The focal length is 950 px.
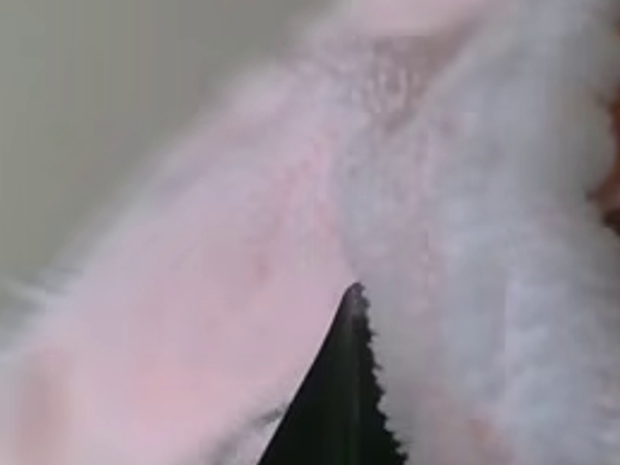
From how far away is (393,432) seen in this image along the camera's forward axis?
63 mm

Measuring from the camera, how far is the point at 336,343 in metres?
0.066

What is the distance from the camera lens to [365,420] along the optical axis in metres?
0.063

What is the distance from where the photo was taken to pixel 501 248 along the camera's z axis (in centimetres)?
6.3

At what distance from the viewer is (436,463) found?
62 mm

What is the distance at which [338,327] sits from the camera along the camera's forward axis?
6.6 cm

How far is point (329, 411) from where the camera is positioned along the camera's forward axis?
0.212 feet

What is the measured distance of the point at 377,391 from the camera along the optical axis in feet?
0.211
